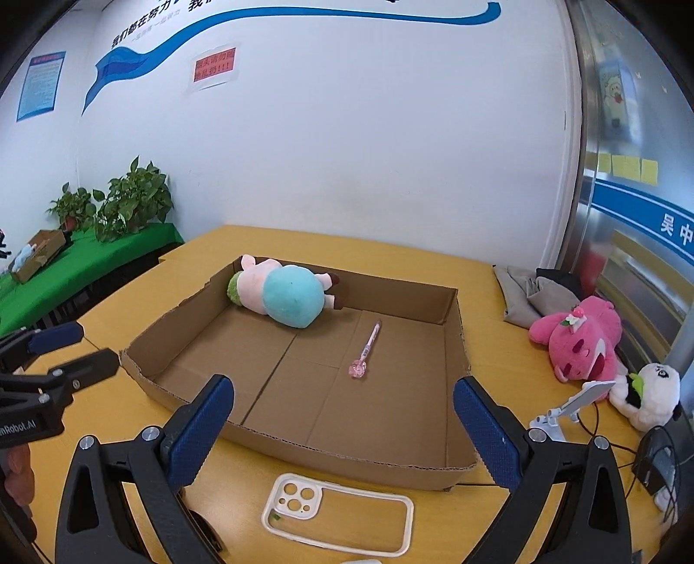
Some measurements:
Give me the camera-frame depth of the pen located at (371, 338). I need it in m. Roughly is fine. 0.45 m
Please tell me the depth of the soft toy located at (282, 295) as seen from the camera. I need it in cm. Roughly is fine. 43 cm
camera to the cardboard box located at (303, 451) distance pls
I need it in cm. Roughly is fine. 21 cm
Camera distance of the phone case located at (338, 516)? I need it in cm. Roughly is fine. 21 cm
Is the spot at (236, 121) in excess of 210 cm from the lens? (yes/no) no
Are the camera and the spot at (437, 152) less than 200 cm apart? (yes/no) yes
